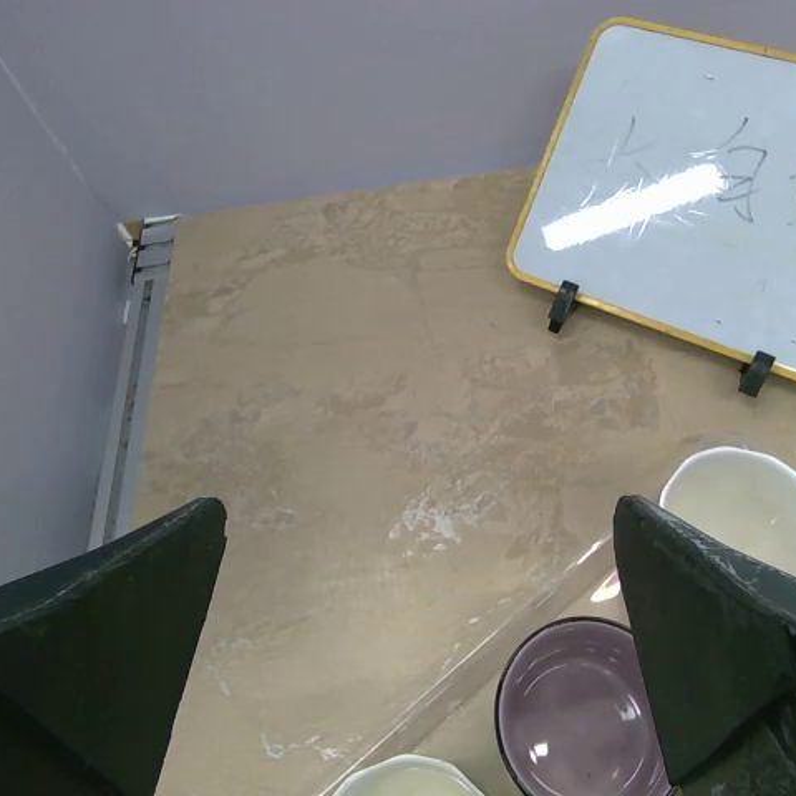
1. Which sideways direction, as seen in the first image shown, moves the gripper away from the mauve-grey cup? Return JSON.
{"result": "left"}
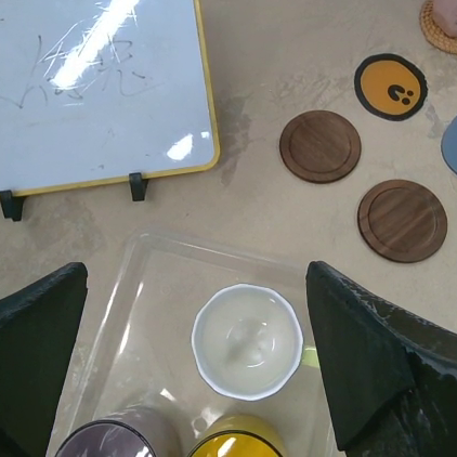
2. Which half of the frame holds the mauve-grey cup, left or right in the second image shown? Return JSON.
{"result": "left"}
